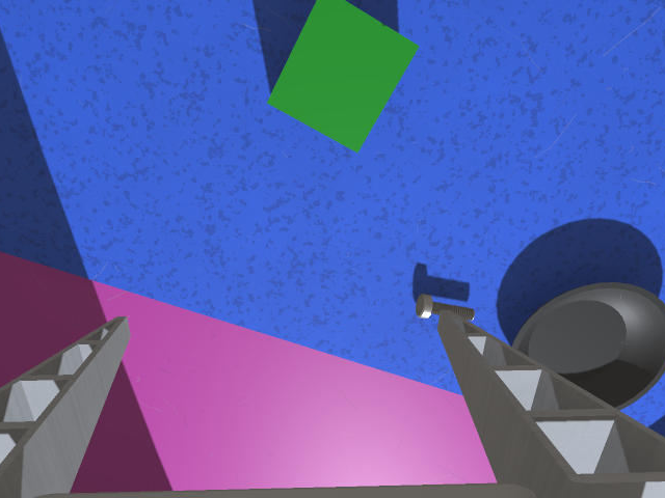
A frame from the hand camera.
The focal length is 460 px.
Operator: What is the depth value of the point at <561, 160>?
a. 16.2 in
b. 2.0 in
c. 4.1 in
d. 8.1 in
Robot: d
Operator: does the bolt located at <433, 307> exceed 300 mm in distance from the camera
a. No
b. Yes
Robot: a
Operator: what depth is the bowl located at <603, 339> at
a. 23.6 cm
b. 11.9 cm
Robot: a
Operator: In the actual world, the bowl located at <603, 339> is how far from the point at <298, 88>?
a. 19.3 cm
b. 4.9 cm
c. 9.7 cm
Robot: a
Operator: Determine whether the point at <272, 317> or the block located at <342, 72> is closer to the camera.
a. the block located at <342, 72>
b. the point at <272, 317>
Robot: a
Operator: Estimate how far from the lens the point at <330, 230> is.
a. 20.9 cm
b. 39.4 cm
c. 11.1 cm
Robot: a
